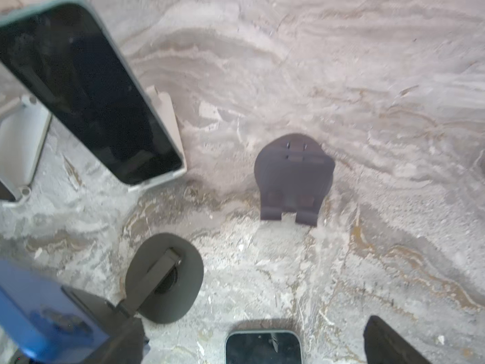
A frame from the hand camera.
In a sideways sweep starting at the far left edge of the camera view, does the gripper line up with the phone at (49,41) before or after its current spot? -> before
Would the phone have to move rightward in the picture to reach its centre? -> yes
